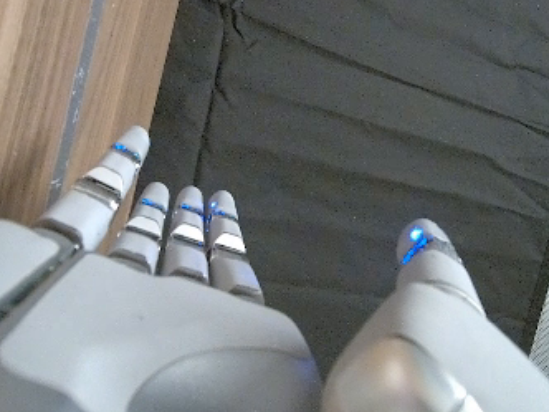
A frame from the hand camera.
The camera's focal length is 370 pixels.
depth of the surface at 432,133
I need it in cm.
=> 70.0 centimetres
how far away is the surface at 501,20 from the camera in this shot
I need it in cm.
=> 71.2 centimetres
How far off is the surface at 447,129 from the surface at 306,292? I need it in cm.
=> 38.9 centimetres
